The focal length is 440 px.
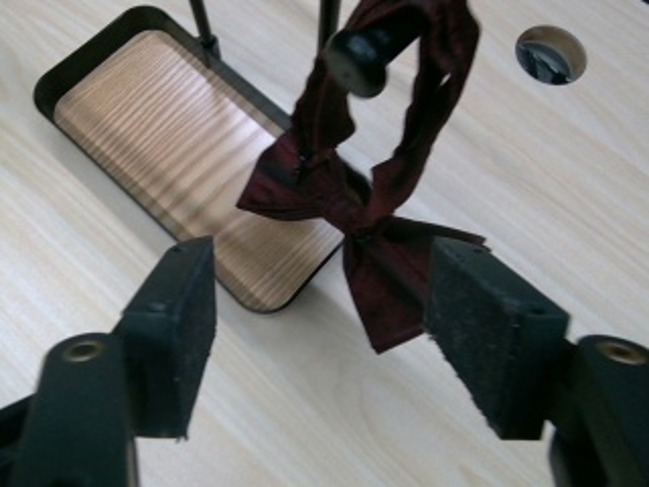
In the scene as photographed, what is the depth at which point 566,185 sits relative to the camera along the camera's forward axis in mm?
297

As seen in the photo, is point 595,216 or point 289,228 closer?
point 289,228

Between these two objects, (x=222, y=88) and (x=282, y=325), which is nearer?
(x=282, y=325)

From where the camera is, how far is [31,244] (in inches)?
9.96

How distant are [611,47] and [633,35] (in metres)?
0.020

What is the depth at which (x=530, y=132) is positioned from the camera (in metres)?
0.305

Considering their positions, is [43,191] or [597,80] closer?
[43,191]

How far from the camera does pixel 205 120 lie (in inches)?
10.90

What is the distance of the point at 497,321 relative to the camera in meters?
0.078

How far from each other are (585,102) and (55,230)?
358mm

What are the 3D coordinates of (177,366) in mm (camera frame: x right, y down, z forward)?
(-24, 20, 71)

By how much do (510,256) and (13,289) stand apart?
30.1 cm

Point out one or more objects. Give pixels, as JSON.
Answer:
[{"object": "bow", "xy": [362, 238]}]

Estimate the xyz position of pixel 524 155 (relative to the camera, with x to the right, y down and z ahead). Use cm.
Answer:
(12.9, -5.8, 30.0)

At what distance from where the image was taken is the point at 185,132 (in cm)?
27.3

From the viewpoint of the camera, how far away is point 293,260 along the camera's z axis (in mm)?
260

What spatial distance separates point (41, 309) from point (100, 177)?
88mm

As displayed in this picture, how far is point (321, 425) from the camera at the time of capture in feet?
0.795
